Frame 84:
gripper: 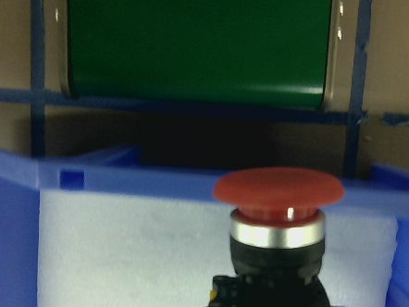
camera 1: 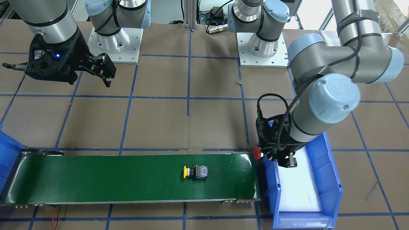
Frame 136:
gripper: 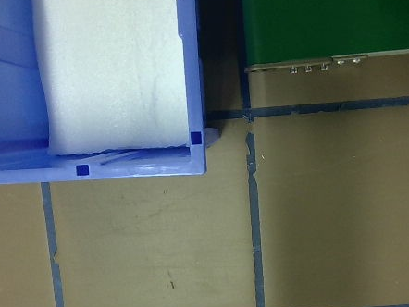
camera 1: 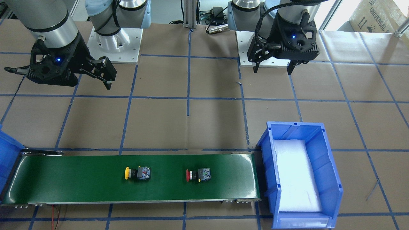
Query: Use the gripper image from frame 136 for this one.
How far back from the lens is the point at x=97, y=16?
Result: The range from the camera to the point at x=97, y=16 is 460 mm.
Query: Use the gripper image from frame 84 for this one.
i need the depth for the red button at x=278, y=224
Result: The range from the camera to the red button at x=278, y=224 is 122 mm.
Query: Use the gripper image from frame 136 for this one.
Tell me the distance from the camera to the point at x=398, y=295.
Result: By my estimate, the point at x=398, y=295 is 473 mm from the camera.
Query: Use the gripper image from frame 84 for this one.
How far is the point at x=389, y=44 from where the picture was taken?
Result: The point at x=389, y=44 sits 321 mm from the camera.
